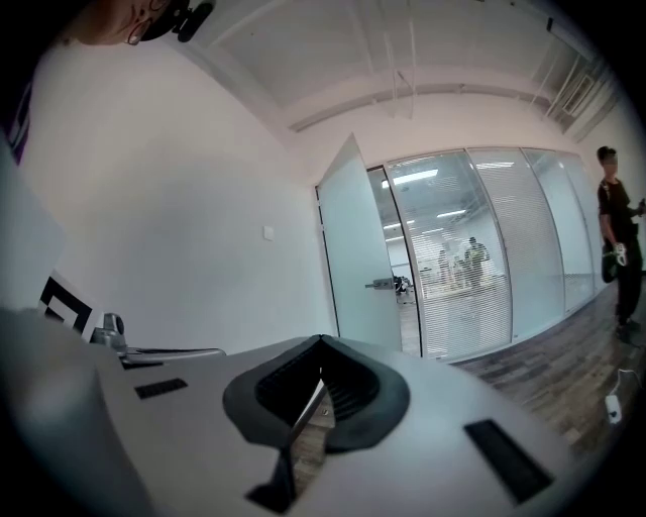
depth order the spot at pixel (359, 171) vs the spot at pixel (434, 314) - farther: the spot at pixel (434, 314)
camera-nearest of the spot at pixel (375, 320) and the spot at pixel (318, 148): the spot at pixel (375, 320)
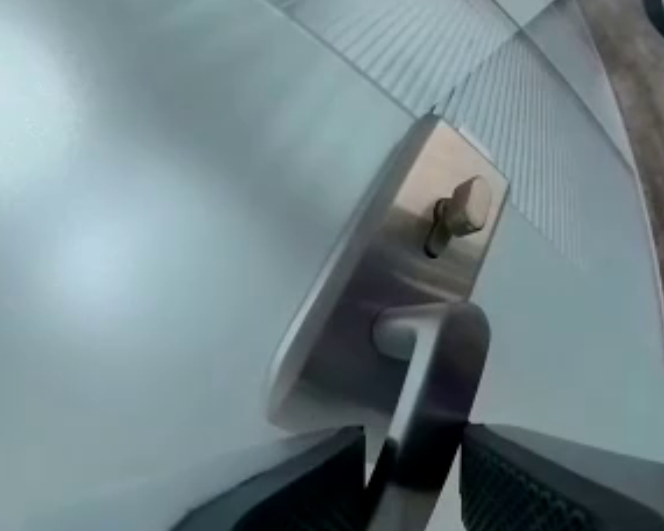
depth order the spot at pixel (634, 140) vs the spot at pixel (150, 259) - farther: the spot at pixel (634, 140)
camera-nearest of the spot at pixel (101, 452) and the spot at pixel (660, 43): the spot at pixel (101, 452)
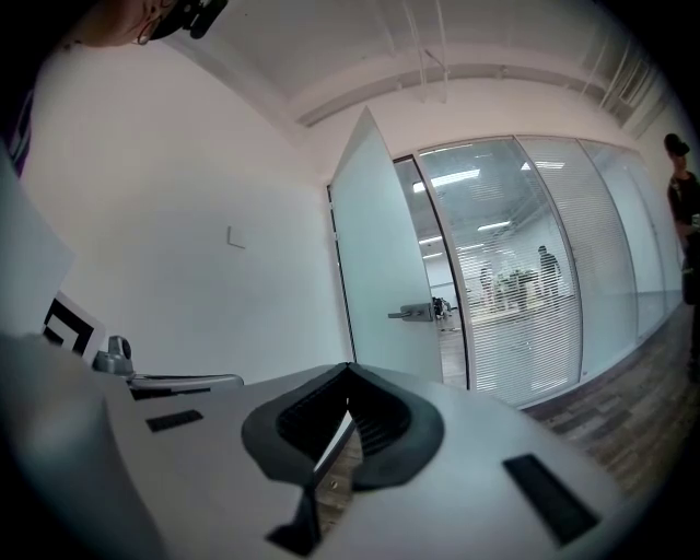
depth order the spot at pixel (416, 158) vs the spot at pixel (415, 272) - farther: the spot at pixel (416, 158)
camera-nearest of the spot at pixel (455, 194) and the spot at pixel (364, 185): the spot at pixel (364, 185)
